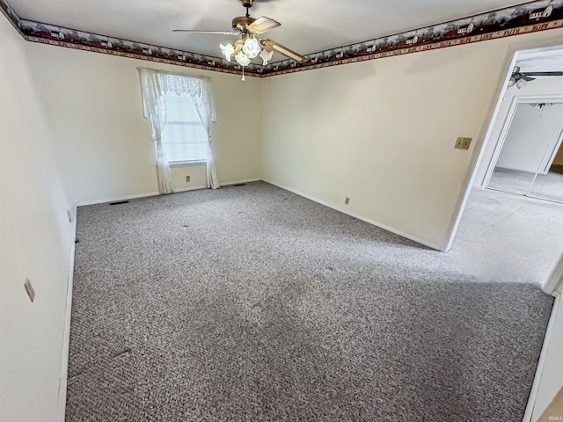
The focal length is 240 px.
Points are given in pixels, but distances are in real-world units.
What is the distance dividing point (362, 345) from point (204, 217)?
2.60 metres

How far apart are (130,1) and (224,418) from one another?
3252 millimetres

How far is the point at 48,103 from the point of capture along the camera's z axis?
3.04 meters

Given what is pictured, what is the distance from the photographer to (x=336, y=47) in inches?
132

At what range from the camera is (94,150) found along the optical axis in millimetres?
3486

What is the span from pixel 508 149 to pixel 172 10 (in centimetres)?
778

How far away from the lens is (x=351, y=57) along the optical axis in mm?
3223

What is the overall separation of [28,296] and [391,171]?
3420 millimetres

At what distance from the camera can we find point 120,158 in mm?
3729

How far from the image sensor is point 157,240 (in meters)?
2.74

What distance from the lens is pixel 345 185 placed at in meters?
3.71

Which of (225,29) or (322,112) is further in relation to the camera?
(322,112)

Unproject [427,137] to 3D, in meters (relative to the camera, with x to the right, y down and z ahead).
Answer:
(1.66, -0.83, 2.69)

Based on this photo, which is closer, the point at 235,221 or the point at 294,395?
the point at 294,395

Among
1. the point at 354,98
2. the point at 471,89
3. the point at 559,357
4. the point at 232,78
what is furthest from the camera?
the point at 232,78

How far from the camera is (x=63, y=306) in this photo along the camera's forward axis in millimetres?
1646

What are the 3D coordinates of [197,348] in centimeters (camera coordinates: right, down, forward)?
(-53, 87, 149)

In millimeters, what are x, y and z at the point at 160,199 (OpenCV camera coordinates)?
(-2053, -202, 4020)

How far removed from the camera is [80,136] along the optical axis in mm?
3346

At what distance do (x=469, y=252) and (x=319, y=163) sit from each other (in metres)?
2.39

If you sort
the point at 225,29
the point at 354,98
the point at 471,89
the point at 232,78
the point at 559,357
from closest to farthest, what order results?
1. the point at 559,357
2. the point at 471,89
3. the point at 225,29
4. the point at 354,98
5. the point at 232,78

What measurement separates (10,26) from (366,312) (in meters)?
4.02

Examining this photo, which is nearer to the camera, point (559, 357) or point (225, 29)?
point (559, 357)
